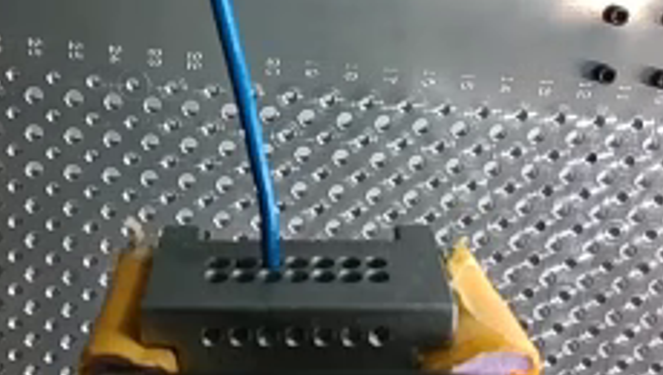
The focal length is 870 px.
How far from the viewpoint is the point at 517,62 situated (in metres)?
0.443

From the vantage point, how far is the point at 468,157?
0.459 metres

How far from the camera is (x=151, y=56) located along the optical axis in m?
0.430

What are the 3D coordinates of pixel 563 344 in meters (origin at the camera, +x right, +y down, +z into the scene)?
(0.130, 0.088, 0.500)

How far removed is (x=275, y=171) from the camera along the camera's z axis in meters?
0.455

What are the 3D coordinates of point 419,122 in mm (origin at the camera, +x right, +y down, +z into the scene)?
(46, -34, 453)

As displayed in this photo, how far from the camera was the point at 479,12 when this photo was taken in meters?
0.433

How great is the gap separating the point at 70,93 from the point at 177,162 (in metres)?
0.065

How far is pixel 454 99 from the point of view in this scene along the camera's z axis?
1.469ft

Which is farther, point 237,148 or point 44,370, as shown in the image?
point 44,370

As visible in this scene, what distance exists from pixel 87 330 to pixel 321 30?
0.212 m

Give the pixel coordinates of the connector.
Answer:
[298,278]

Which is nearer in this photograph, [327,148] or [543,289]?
[327,148]

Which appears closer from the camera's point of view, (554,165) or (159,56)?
(159,56)

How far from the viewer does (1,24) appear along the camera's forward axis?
1.378 feet

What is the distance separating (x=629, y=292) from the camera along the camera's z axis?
0.491 m

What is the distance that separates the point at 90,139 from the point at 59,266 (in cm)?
7.5

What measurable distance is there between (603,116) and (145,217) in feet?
0.804
